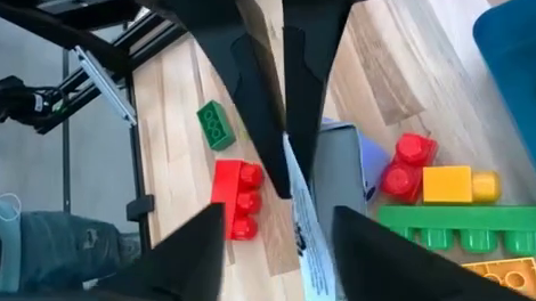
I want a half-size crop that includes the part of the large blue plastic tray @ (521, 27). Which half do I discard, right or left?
left
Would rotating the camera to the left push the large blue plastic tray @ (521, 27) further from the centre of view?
yes
